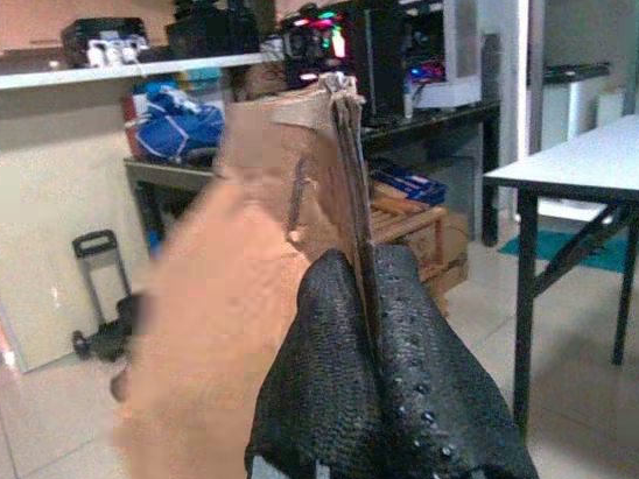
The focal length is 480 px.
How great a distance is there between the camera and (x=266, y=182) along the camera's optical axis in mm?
156

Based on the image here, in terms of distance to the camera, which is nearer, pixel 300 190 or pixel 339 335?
pixel 339 335

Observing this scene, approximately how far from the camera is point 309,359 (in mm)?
65

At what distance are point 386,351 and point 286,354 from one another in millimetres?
15

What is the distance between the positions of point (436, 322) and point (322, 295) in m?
0.02

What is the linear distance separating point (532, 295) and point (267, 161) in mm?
838

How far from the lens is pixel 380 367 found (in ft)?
0.21

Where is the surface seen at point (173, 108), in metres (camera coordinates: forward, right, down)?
(1.520, -0.467, -0.417)

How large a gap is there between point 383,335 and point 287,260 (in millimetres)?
77

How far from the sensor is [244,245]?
15.9 centimetres

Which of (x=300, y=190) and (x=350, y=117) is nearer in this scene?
(x=350, y=117)

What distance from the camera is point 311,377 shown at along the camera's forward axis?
0.06 m

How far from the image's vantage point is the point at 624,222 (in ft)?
3.41

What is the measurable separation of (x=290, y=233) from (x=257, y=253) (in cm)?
1.6

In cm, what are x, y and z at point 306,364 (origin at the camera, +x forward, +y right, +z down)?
(6.5, -0.2, 1.7)

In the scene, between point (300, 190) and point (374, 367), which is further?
point (300, 190)

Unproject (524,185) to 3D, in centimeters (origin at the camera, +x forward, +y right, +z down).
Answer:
(80.7, 34.9, -9.2)

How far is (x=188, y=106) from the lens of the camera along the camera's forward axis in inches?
60.20

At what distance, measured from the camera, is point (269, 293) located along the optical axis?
0.465 ft

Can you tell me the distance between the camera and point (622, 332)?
1.26 m

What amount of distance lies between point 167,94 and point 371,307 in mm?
1611
